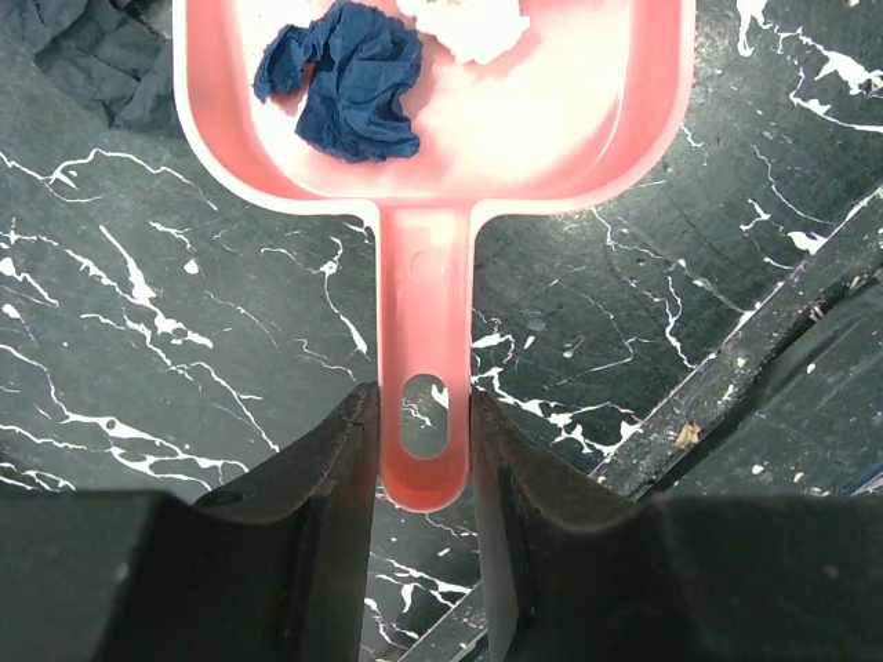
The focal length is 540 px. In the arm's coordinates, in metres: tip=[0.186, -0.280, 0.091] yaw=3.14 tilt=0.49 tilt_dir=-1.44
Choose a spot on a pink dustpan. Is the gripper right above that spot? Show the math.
Pink dustpan: at (549, 130)
Where the gripper would land: (440, 309)
Error right in the image ≈ 0.034 m
Error up in the image ≈ 0.069 m
Image right, in the arm's axes = (cos(yaw), sin(yaw)) = (cos(3.14), sin(3.14)) = (-1.000, 0.002)
Image up, in the arm's axes = (-sin(yaw), cos(yaw)) = (-0.002, -1.000)
Move = error right · image right + error up · image up = 0.034 · (-1.000, 0.002) + 0.069 · (-0.002, -1.000) = (-0.034, -0.069) m
New position = tip + move = (0.186, -0.280) + (-0.034, -0.069) = (0.152, -0.349) m
Distance to move = √((-0.034)² + (-0.069)²) = 0.077 m
Lined up (within 0.02 m)? 0.077 ≥ 0.02, so no
